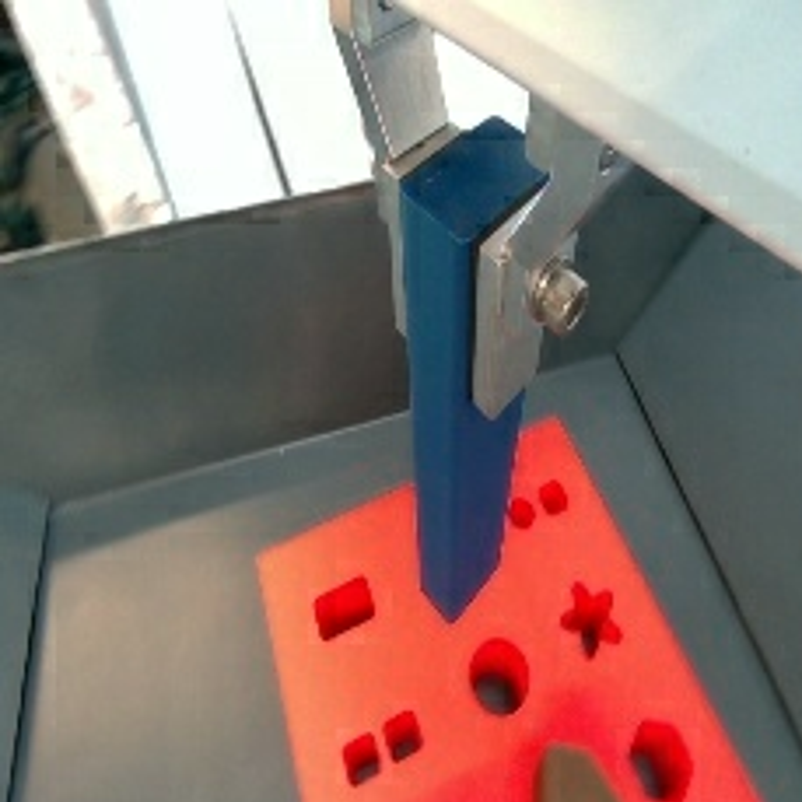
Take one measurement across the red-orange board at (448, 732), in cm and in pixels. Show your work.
True span ≈ 23.2 cm
Edge pixels: (301, 800), (670, 630)
Apparent span = √((670 - 301)² + (800 - 630)²) = 406 px
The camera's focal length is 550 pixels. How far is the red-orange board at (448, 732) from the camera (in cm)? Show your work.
Depth = focal length × true span / apparent span = 550 × 23.2 / 406 = 31.4 cm
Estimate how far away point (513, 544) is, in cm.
36.7
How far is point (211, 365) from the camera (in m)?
0.407
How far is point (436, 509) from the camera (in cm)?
19.0
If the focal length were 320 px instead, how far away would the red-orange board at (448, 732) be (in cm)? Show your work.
Depth = focal length × true span / apparent span = 320 × 23.2 / 406 = 18.3 cm
